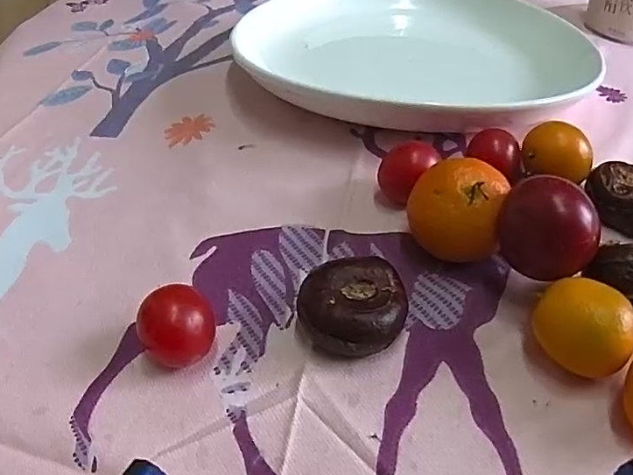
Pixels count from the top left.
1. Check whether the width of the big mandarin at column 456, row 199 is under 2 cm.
no
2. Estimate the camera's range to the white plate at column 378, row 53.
Depth: 36.4 cm.
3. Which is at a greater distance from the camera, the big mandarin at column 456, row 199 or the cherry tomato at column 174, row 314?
The big mandarin, I'd say.
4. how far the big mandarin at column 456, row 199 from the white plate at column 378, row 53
About 21.7 cm.
